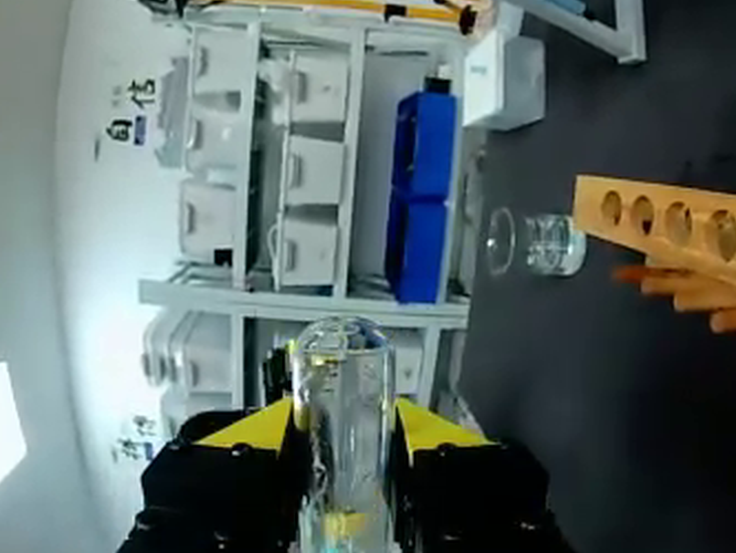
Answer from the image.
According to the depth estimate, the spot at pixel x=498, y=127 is 58 cm from the camera.
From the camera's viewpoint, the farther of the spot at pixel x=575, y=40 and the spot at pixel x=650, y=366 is the spot at pixel x=575, y=40.
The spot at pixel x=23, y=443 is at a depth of 195 cm.
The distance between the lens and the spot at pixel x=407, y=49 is 207 cm.
